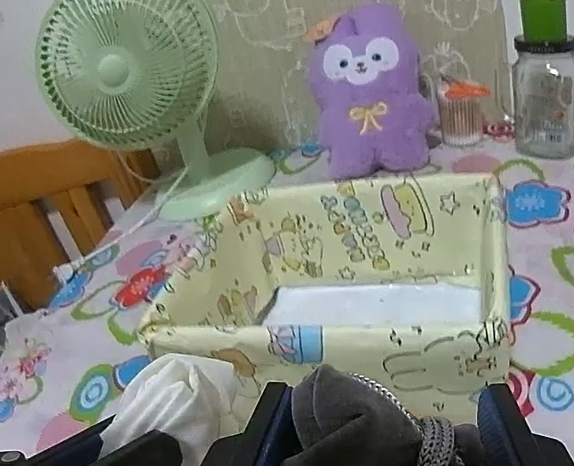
Q1. how far away is the point at column 542, row 441 from the camera in this shot
A) 0.15 metres
B) 0.08 metres
A1. B) 0.08 metres

Q2. Give the depth of the point at column 423, row 253 relative to the camera.
A) 1.39 metres
B) 0.69 metres
C) 0.34 metres
D) 0.17 metres
A2. C) 0.34 metres

Q3. The point at column 14, row 115 — depth?
A) 0.81 metres
B) 0.55 metres
A3. A) 0.81 metres

Q4. Which one is more distant from the lens: the point at column 540, row 196 or the point at column 485, row 342?
A) the point at column 485, row 342
B) the point at column 540, row 196
A4. B) the point at column 540, row 196

Q5. Compute the depth of the point at column 464, row 227 in camera coordinates.
A) 0.17 metres
B) 0.32 metres
A5. B) 0.32 metres

